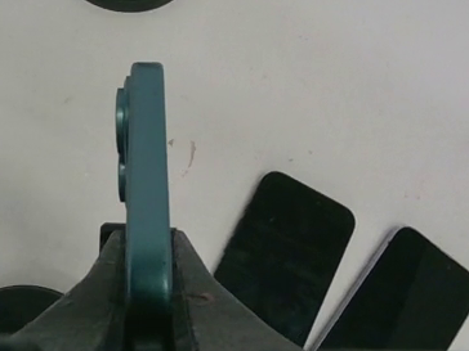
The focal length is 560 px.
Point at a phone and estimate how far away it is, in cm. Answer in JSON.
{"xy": [295, 226], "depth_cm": 37.8}
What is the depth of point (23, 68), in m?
0.40
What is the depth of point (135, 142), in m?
0.12
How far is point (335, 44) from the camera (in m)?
0.43
